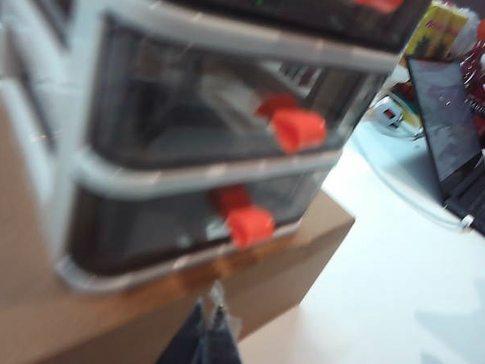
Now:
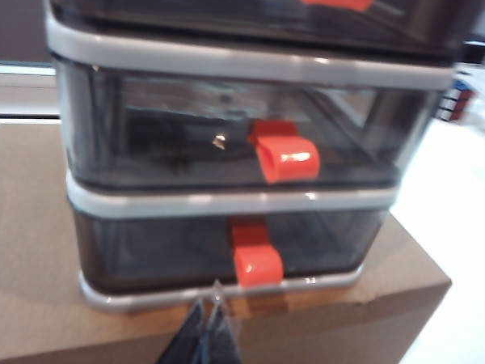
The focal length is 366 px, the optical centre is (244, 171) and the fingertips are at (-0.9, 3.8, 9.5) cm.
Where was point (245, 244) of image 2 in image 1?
[236, 208]
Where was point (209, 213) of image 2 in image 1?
[220, 185]
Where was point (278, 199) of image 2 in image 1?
[271, 166]
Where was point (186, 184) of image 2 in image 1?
[204, 158]
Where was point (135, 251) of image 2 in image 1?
[144, 228]
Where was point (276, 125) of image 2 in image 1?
[284, 99]
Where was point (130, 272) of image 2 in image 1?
[136, 250]
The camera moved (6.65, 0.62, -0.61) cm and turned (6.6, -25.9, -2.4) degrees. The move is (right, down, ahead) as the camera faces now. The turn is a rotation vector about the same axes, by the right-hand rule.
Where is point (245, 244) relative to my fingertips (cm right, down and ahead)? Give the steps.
Match in image 1: (236, 208)
Lens distortion: small
Corrected for the turn = (236, 208) rotated by (-6.6, 25.9, 2.4) degrees = (411, 261)
Parallax in x = 411 - 245 = 166 px
Pixels from centre = 411 - 244 = 167 px
Depth = (focal length * move right - pixels from centre * move ahead) / parallax = (366 * 6.65 - 167 * (-0.61)) / 166 = (2433.9 - (-101.87)) / 166 = 2535.77 / 166 = 15.3 cm
Right of the camera = (x - centre x) * depth / focal length = (245 - 244) * 15.3 / 366 = 0.0 cm
Down from the camera = (y - centre y) * depth / focal length = (244 - 171) * 15.3 / 366 = 3.1 cm
Offset = (right, down, depth) - fingertips = (0.0, 3.1, 15.3) - (-0.9, 3.8, 9.5) = (0.9, -0.7, 5.8) cm
Would closing now pinch that exact spot? no
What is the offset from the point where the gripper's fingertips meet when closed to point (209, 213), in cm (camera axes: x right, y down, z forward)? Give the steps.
Match in image 1: (220, 185)
Lens distortion: small
Corrected for the turn = (220, 185) rotated by (-6.6, 25.9, 2.4) degrees = (392, 234)
Parallax in x = 392 - 209 = 183 px
Pixels from centre = 392 - 244 = 148 px
Depth = (focal length * move right - pixels from centre * move ahead) / parallax = (366 * 6.65 - 148 * (-0.61)) / 183 = (2433.9 - (-90.28)) / 183 = 2524.18 / 183 = 13.8 cm
Right of the camera = (x - centre x) * depth / focal length = (209 - 244) * 13.8 / 366 = -1.3 cm
Down from the camera = (y - centre y) * depth / focal length = (213 - 171) * 13.8 / 366 = 1.6 cm
Offset = (right, down, depth) - fingertips = (-1.3, 1.6, 13.8) - (-0.9, 3.8, 9.5) = (-0.4, -2.2, 4.3) cm
Would closing now pinch that exact spot? no
